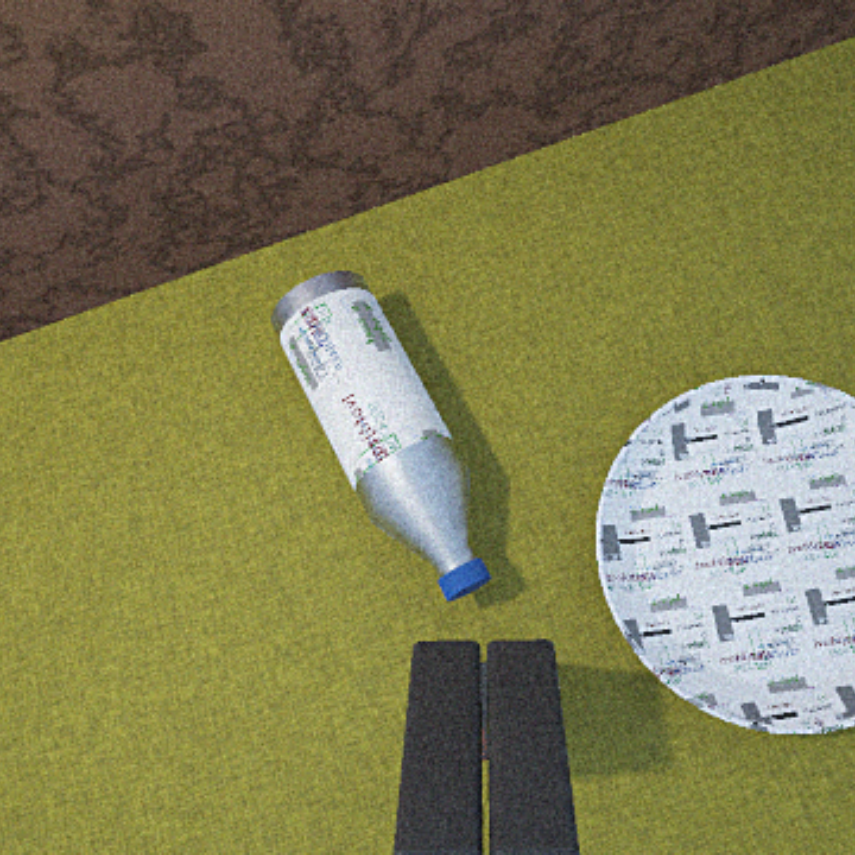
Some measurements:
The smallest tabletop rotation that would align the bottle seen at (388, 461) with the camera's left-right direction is 63 degrees.
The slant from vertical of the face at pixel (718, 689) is 49 degrees.
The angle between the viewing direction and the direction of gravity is 19 degrees.
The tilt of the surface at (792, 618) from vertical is 90 degrees.
